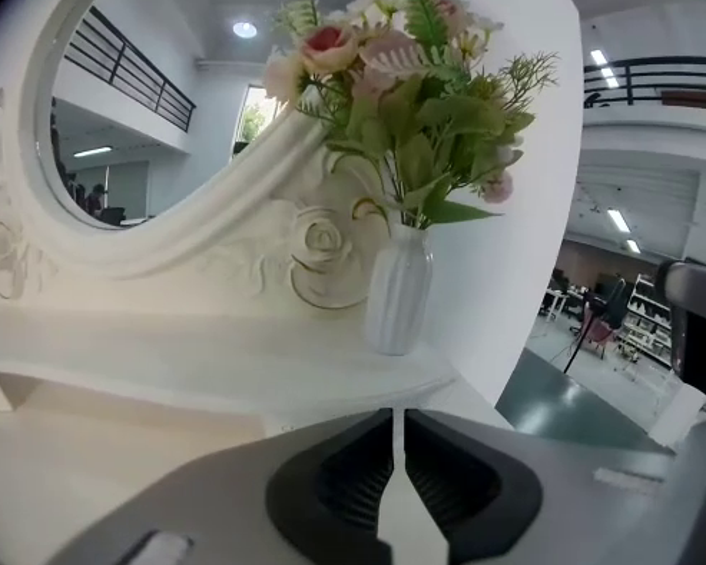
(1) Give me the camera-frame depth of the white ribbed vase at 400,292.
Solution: approximately 18.7 centimeters
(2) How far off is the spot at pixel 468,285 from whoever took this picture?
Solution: approximately 36.0 centimeters
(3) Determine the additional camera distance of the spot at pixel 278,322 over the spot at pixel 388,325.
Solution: approximately 4.7 centimeters
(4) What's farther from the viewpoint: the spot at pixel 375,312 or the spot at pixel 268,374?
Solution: the spot at pixel 375,312
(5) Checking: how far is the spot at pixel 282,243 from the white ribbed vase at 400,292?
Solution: approximately 13.0 centimeters
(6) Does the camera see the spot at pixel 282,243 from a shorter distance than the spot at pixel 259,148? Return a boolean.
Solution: false
